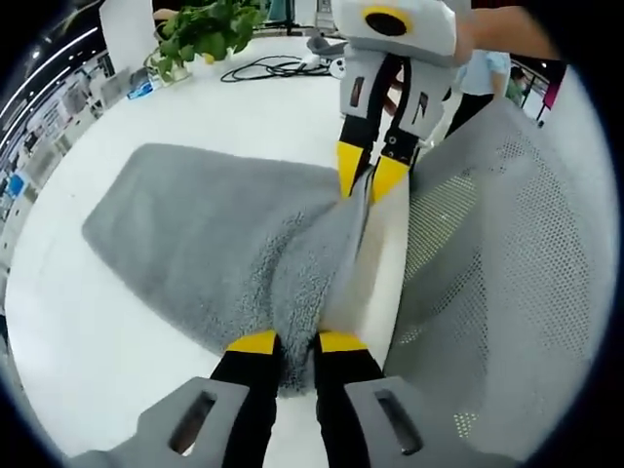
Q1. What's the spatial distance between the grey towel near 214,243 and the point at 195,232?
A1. 1.0in

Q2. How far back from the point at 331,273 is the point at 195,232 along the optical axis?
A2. 1.6in

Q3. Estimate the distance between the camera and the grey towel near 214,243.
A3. 6.4in

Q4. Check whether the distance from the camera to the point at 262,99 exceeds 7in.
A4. yep

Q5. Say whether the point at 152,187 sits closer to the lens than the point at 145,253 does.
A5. nope

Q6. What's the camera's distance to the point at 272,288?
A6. 5.3in

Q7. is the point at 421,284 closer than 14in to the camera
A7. yep

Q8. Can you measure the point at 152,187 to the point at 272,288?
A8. 8.0in

